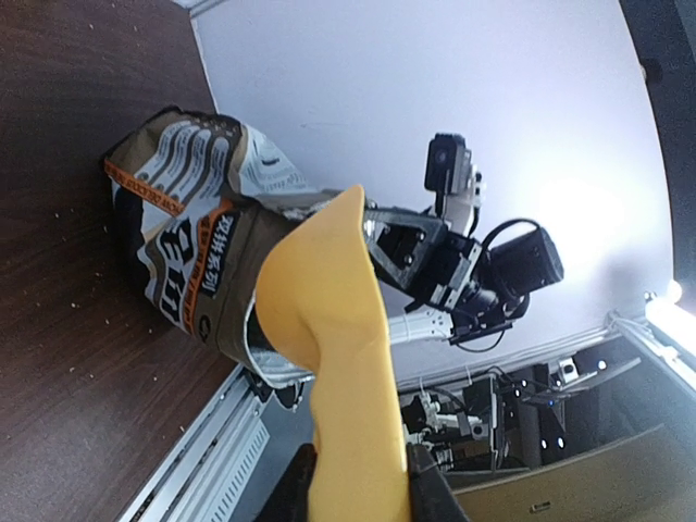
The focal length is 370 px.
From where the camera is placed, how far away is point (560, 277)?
307 millimetres

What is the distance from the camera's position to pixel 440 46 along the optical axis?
0.640 m

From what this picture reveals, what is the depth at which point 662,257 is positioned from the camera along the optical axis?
68.7 centimetres

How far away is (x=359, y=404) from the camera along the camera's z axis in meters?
0.085

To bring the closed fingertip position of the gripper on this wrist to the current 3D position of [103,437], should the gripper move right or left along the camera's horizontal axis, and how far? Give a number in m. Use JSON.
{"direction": "left", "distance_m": 0.238}

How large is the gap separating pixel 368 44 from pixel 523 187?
44.0 centimetres

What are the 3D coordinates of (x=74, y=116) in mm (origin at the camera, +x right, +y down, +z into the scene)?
(-323, -177, 306)

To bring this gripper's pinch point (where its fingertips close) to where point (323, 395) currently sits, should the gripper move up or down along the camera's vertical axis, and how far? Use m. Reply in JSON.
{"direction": "up", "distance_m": 0.022}

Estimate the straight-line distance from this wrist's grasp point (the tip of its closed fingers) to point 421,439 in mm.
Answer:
1423

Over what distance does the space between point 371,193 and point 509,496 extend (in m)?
2.655

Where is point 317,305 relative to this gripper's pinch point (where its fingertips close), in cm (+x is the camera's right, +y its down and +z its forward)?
(-1.4, -4.3, 1.7)

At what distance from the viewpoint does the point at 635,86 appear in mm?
594

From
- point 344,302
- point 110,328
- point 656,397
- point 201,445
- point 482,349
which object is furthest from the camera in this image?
point 656,397

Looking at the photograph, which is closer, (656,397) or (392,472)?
(392,472)

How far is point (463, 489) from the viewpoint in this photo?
2480mm

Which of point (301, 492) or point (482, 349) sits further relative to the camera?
point (482, 349)

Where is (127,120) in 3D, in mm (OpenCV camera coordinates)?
(-312, -206, 401)

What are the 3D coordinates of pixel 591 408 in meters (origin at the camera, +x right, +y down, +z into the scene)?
(3.112, 1.819, 3.980)

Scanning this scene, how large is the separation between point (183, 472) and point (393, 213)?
1.177 ft

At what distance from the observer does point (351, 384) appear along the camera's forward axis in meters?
0.090

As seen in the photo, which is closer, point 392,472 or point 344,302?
point 392,472

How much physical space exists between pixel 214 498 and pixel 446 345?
0.600 meters

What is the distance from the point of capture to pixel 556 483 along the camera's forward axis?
2174 mm

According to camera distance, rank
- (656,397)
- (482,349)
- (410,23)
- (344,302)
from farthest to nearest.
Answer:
(656,397)
(482,349)
(410,23)
(344,302)

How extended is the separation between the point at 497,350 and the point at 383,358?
78.8cm

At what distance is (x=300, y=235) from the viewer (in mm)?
128

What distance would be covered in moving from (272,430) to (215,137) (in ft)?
1.521
